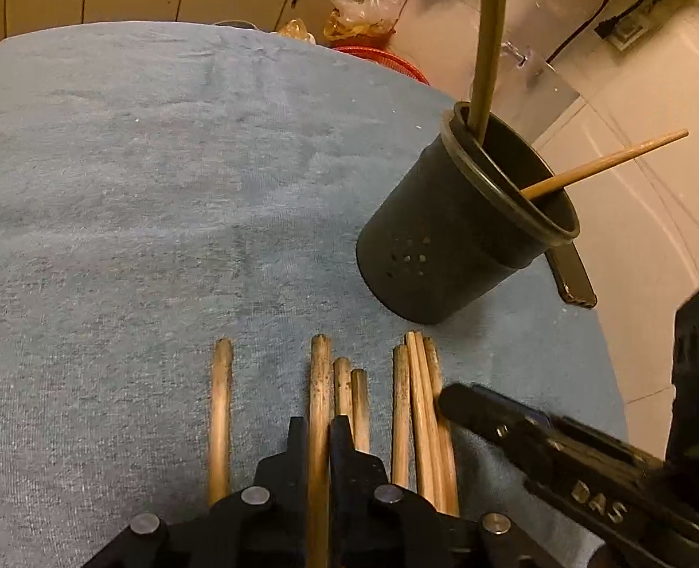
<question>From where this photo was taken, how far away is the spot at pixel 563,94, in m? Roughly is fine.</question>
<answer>roughly 0.35 meters</answer>
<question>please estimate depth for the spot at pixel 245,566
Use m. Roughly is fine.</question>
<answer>roughly 0.05 meters</answer>
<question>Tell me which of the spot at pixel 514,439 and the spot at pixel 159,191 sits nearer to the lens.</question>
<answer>the spot at pixel 514,439</answer>
